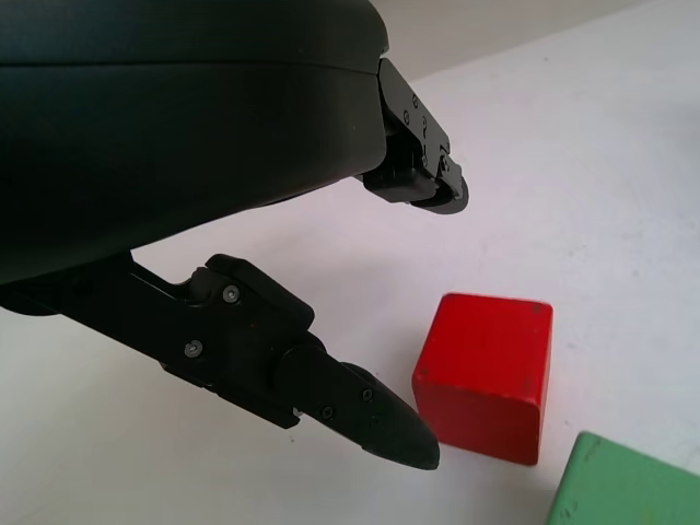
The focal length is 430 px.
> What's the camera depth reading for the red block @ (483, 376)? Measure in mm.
Roughly 164 millimeters
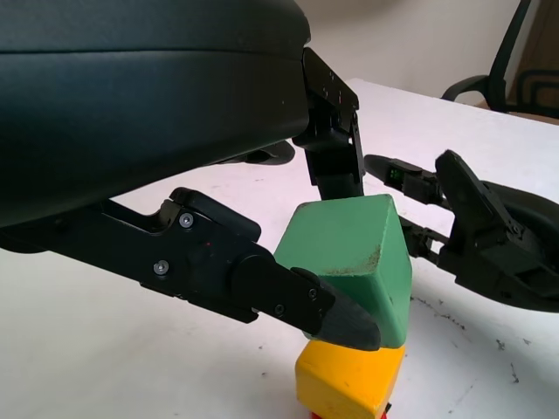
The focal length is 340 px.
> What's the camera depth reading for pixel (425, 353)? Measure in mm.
Roughly 279 millimeters
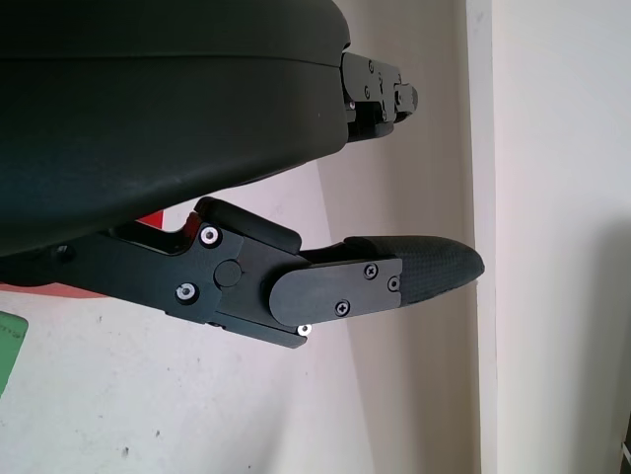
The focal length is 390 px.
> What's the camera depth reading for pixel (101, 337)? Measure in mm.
Roughly 197 millimeters
